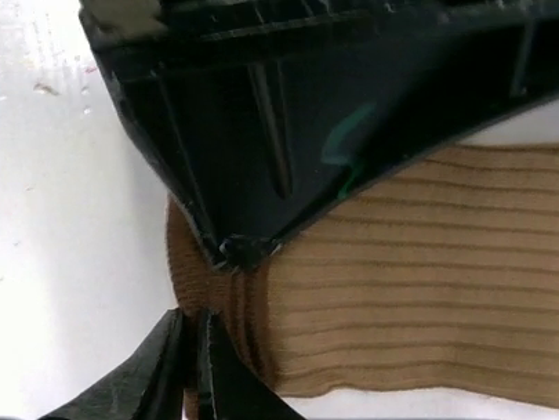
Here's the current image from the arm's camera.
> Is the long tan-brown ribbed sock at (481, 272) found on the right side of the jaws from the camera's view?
Yes
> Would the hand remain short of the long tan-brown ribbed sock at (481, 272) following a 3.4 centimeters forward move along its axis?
No
